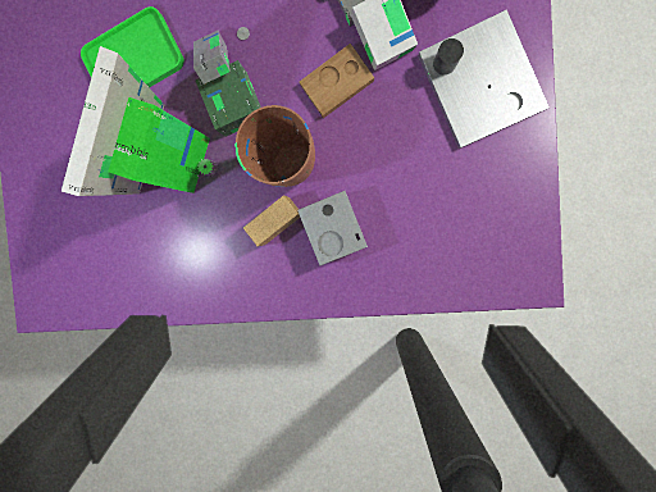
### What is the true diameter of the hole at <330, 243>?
3.6 centimetres

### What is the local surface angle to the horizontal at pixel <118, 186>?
71 degrees

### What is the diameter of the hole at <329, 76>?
3.1 centimetres

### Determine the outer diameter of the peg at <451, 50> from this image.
3.3 centimetres

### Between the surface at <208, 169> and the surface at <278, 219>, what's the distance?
13.7 centimetres

